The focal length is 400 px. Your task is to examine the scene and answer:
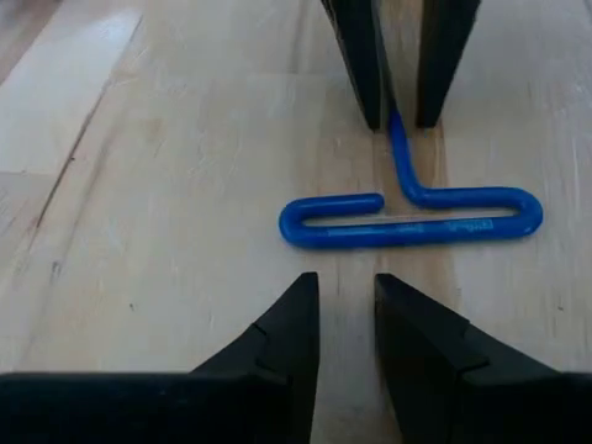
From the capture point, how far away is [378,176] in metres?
0.134

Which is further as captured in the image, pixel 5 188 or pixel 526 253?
pixel 5 188

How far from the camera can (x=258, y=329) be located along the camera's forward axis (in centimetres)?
7.2

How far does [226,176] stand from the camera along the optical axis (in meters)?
0.138

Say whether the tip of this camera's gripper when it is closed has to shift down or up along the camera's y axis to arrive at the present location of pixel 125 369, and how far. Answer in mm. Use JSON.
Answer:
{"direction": "down", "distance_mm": 20}

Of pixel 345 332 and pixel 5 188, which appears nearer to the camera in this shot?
pixel 345 332

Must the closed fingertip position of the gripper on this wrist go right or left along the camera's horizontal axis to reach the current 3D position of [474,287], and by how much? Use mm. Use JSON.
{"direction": "right", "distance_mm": 36}

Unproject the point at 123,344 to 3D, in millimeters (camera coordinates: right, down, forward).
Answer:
(-47, 33, 110)

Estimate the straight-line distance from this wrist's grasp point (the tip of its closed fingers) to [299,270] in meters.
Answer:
0.017

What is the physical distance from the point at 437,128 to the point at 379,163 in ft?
0.090

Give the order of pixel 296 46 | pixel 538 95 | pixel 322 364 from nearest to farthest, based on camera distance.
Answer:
pixel 322 364
pixel 538 95
pixel 296 46

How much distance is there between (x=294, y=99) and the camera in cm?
15.5

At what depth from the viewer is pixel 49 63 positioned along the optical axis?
0.576 ft

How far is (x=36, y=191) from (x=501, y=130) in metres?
0.165

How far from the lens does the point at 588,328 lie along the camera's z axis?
103 millimetres

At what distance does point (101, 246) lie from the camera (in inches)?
4.97

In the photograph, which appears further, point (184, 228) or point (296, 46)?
point (296, 46)

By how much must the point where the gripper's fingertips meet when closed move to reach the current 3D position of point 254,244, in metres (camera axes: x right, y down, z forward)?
(-0.027, -0.012, 0.015)

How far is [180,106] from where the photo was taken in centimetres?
15.7

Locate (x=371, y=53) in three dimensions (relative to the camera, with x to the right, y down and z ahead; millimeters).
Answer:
(26, -57, 134)

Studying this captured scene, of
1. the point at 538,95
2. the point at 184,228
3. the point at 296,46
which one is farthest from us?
the point at 296,46

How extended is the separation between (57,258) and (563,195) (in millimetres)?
161

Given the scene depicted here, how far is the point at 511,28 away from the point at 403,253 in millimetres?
124

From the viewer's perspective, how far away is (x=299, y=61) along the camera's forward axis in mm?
167

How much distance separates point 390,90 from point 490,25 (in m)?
0.063

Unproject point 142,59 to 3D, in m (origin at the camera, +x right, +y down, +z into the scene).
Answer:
(-0.066, -0.070, 0.173)
